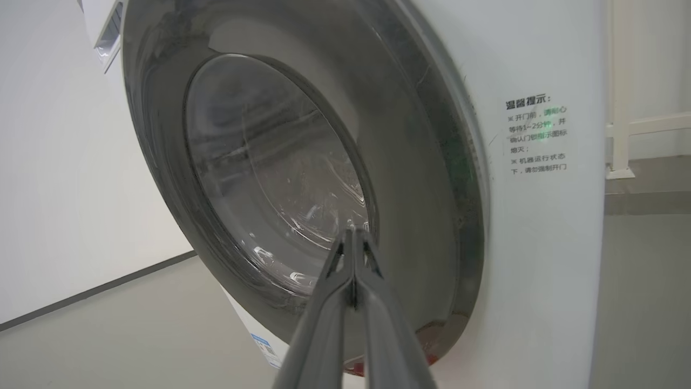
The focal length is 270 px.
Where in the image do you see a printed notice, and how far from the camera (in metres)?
[535, 135], 0.178 metres

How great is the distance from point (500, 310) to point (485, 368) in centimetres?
10.2

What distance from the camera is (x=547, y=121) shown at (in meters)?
0.171

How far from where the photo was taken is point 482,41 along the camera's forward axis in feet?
0.563

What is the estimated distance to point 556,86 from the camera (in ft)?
0.521

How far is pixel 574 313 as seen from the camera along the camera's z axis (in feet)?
0.728

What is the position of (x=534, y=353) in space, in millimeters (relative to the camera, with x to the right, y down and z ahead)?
(194, 141, 265)

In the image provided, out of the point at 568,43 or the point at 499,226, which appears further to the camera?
the point at 499,226

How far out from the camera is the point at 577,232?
19.1cm

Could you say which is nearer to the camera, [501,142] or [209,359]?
[501,142]

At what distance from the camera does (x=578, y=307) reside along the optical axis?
21.7 cm

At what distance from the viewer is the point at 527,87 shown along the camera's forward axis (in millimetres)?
168

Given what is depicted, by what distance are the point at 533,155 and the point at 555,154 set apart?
1.3 cm

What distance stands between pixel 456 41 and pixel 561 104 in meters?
0.080

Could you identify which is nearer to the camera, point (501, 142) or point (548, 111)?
point (548, 111)

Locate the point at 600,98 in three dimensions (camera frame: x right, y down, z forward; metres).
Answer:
(0.152, -0.070, 0.150)

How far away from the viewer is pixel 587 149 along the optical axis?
0.541 feet

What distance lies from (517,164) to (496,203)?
0.036 metres
